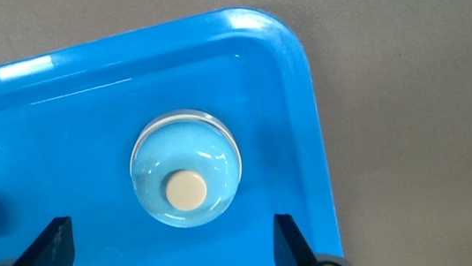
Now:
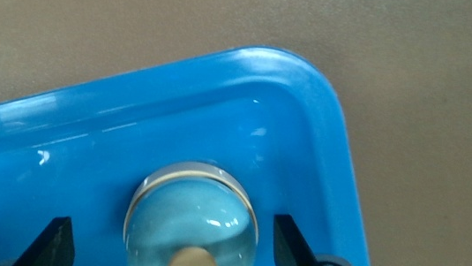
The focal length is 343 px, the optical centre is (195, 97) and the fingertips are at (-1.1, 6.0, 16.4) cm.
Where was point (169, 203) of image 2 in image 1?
[167, 139]
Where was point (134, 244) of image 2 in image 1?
[139, 172]
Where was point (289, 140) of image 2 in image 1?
[265, 89]
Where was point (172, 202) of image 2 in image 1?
[169, 139]
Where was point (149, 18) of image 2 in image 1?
out of view
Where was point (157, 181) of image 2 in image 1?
[157, 124]
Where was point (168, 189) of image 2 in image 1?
[165, 129]
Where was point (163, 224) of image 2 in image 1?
[162, 156]
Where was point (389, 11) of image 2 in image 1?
out of view
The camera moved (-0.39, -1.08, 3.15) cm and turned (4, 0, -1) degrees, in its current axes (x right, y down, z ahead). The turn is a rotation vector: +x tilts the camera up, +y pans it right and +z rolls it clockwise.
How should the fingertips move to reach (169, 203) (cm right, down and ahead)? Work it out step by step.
Same point in image 1: (167, 139)
Lens distortion: small
With the camera's turn undone = (167, 139) rotated by (-4, 0, 1) degrees = (166, 163)
Disparity in y = 163 - 203 = -40 px
Pixels from centre = 163 - 97 = 66 px
Depth = (focal length * move down - pixels from centre * move ahead) / disparity = (343 * (-1.08) - 66 * 3.15) / (-40) = (-370.44 - 207.9) / (-40) = -578.34 / (-40) = 14.5 cm
Right of the camera = (x - centre x) * depth / focal length = (169 - 195) * 14.5 / 343 = -1.1 cm
Down from the camera = (y - centre y) * depth / focal length = (203 - 97) * 14.5 / 343 = 4.5 cm
Offset = (right, down, depth) - fingertips = (-1.1, 4.5, 14.5) - (-1.1, 6.0, 16.4) = (0.0, -1.5, -1.9) cm
Between the fingers? maybe
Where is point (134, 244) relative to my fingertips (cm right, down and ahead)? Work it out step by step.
Same point in image 1: (139, 172)
Lens distortion: small
With the camera's turn undone = (139, 172) rotated by (-4, 0, 1) degrees = (136, 197)
Disparity in y = 197 - 244 = -47 px
Pixels from centre = 197 - 97 = 100 px
Depth = (focal length * move down - pixels from centre * move ahead) / disparity = (343 * (-1.08) - 100 * 3.15) / (-47) = (-370.44 - 315) / (-47) = -685.44 / (-47) = 14.6 cm
Right of the camera = (x - centre x) * depth / focal length = (134 - 195) * 14.6 / 343 = -2.6 cm
Down from the camera = (y - centre y) * depth / focal length = (244 - 97) * 14.6 / 343 = 6.3 cm
Offset = (right, down, depth) - fingertips = (-2.6, 6.3, 14.6) - (-1.1, 6.0, 16.4) = (-1.5, 0.3, -1.8) cm
Between the fingers? yes
